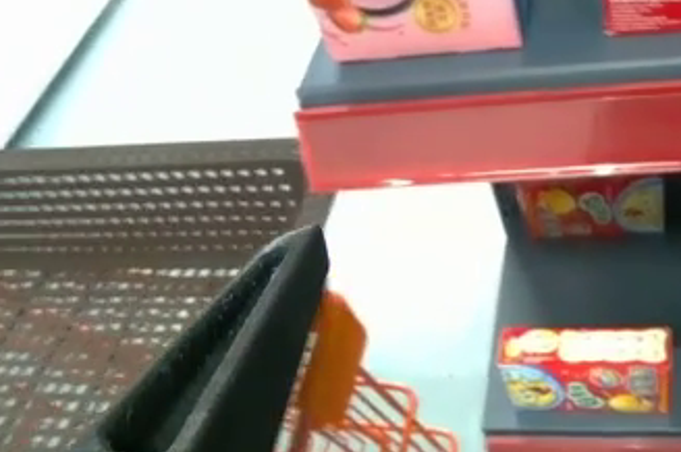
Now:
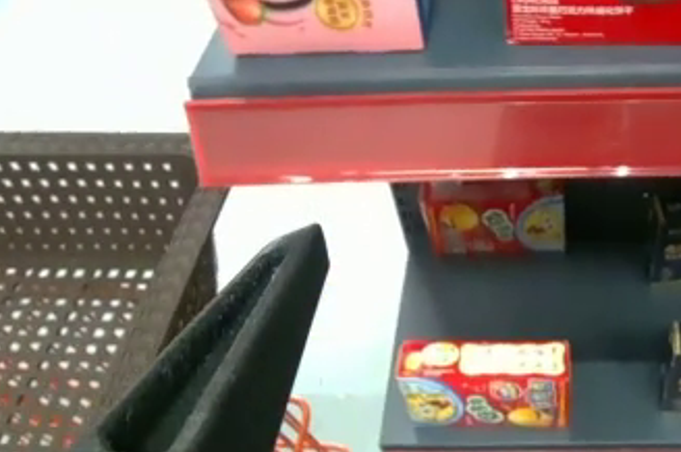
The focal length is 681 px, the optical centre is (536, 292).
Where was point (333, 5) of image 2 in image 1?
[431, 8]
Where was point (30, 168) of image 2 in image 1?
[159, 178]
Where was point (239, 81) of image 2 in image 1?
[343, 89]
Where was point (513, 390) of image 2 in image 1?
[614, 377]
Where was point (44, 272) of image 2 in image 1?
[175, 272]
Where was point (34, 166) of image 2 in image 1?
[162, 176]
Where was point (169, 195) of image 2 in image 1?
[282, 198]
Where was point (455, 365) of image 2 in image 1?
[555, 353]
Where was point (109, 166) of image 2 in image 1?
[227, 173]
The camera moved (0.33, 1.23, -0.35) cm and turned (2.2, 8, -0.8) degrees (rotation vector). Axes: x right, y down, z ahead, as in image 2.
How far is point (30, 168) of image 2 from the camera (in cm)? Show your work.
Same point in image 1: (159, 178)
Lens distortion: too large to triangulate
Estimated depth ~ 38.7 cm
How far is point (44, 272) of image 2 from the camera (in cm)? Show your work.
Same point in image 1: (175, 272)
Lens distortion: too large to triangulate
Estimated depth ~ 43.6 cm
